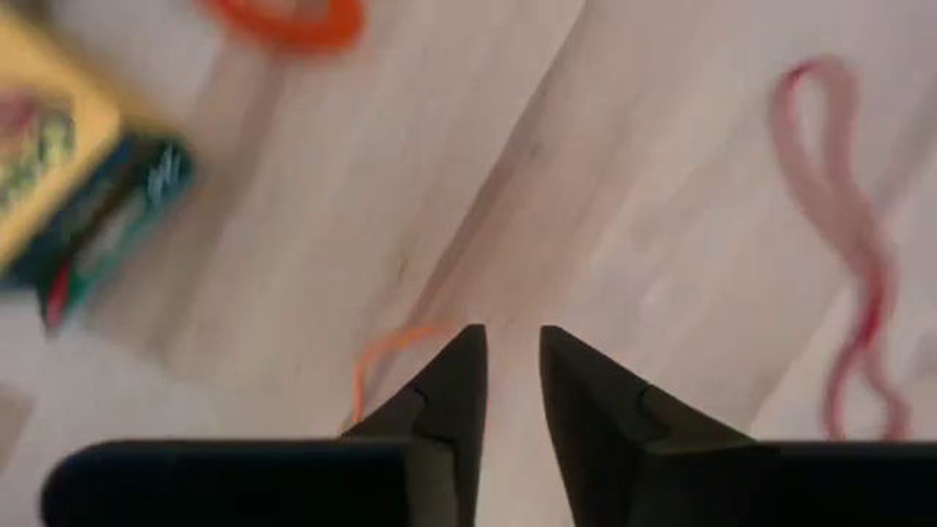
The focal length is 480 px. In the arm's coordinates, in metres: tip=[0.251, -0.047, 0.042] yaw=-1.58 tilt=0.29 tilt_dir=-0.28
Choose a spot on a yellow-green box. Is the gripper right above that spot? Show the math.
Yellow-green box: at (60, 161)
Where the gripper would land: (489, 311)
Offset right in the picture ≈ -0.115 m
Offset up in the picture ≈ 0.046 m
Picture right, in the arm's axes = (cos(yaw), sin(yaw)) = (cos(-1.58), sin(-1.58)) = (-0.009, -1.000)
Picture up, in the arm's axes = (-sin(yaw), cos(yaw)) = (1.000, -0.009)
Move = offset right × picture right + offset up × picture up = -0.115 × (-0.009, -1.000) + 0.046 × (1.000, -0.009) = (0.047, 0.115) m
New position = tip + move = (0.251, -0.047) + (0.047, 0.115) = (0.298, 0.068) m
Length of the move = √(0.047² + 0.115²) = 0.124 m
Lined up (within 0.02 m)? 0.124 ≥ 0.02, so no
